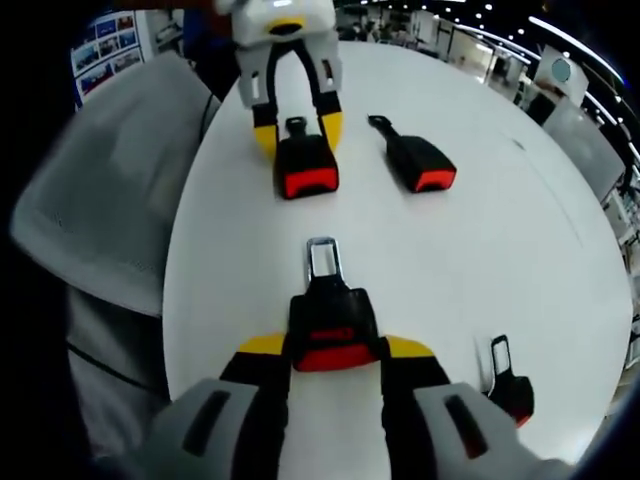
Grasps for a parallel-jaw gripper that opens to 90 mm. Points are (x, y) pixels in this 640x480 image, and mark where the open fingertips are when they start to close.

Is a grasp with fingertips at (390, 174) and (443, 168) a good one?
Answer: Yes

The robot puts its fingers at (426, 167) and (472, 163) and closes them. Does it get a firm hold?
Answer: No

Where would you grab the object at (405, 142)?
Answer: [[389, 184], [456, 178]]

